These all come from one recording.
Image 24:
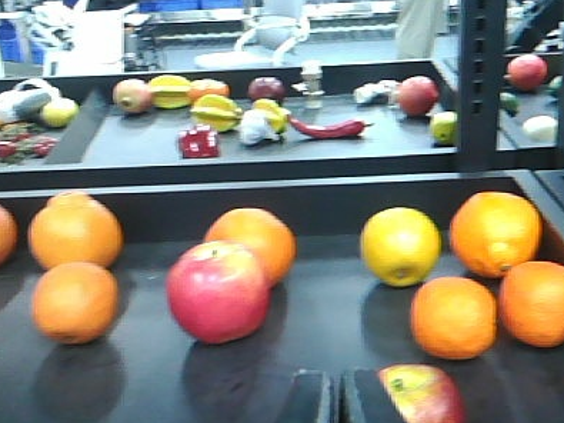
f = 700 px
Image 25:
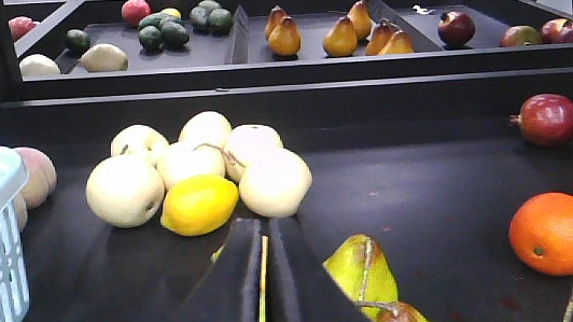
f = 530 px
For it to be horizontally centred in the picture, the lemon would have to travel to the right.
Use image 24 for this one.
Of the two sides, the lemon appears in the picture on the right.
